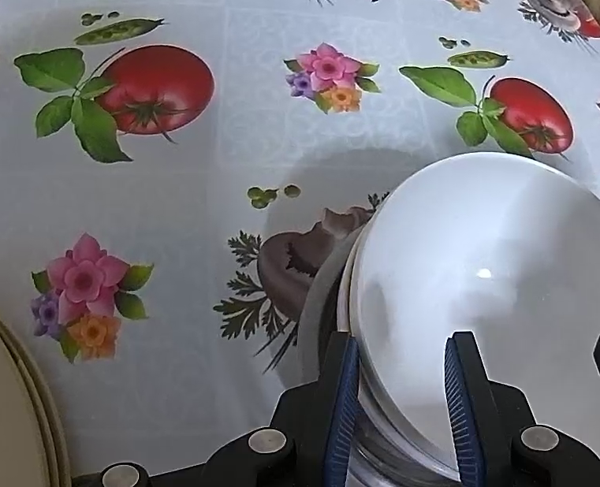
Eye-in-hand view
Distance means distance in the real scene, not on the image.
The straight-line distance between pixel (589, 240) and pixel (405, 163) is 12.1 cm.
The straight-line distance between pixel (113, 109) and pixel (161, 171) is 5.1 cm.
The straight-line distance between pixel (529, 206) and pixel (403, 131) is 11.9 cm.
Depth comparison of pixel (405, 163) and pixel (529, 206): the farther is pixel (405, 163).
The depth of pixel (161, 171) is 23.2 cm.
